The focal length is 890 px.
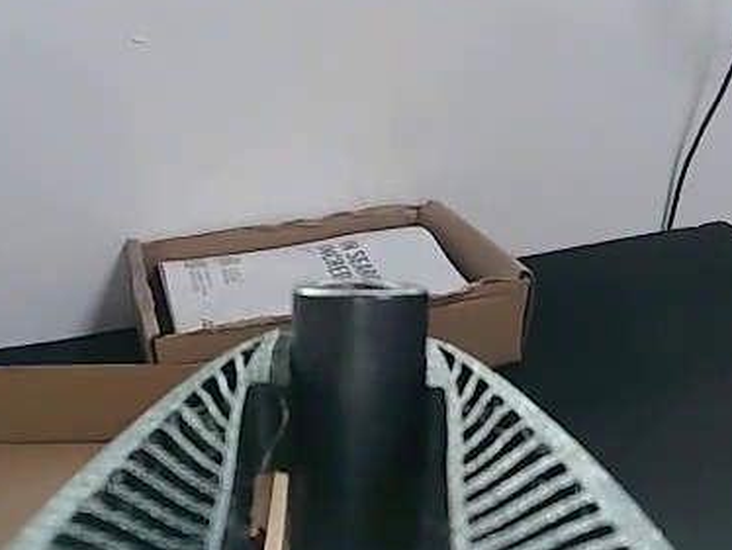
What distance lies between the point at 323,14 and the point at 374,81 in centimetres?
4.8

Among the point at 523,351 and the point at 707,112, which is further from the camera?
the point at 707,112

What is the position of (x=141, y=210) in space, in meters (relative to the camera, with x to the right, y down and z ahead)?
(-0.119, -0.034, 0.472)

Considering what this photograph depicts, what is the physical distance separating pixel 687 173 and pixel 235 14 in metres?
0.324

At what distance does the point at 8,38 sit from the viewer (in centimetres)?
41.3

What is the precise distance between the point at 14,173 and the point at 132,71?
0.077m

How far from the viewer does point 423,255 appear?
47.5 cm

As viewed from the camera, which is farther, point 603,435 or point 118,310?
point 118,310

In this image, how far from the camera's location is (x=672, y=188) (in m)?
0.591

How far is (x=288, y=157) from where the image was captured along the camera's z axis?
48.7 centimetres

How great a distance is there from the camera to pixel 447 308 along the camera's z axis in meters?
0.423

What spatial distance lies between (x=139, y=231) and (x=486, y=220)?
0.210 m

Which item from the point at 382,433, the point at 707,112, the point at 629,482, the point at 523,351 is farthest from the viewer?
the point at 707,112

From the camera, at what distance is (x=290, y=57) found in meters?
0.463

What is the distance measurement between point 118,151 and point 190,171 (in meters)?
0.039

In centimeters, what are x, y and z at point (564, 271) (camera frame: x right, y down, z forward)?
(12.3, -0.3, 55.2)

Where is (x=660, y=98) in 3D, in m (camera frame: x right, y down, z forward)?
(0.187, -0.112, 0.557)

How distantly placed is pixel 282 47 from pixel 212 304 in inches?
5.46

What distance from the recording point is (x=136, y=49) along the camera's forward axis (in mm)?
434

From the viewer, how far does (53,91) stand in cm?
43.0

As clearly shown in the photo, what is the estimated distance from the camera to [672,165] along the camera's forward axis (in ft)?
1.912

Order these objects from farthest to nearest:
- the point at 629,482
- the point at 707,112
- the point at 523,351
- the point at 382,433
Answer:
the point at 707,112, the point at 523,351, the point at 629,482, the point at 382,433

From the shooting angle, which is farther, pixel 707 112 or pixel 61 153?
pixel 707 112
